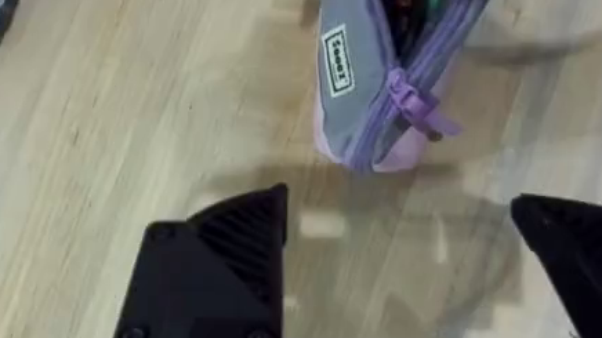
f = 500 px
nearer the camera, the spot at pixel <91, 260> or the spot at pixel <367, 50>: The spot at pixel <367, 50>
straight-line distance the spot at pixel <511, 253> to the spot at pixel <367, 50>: 171 mm
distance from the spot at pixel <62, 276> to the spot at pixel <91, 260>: 24 mm
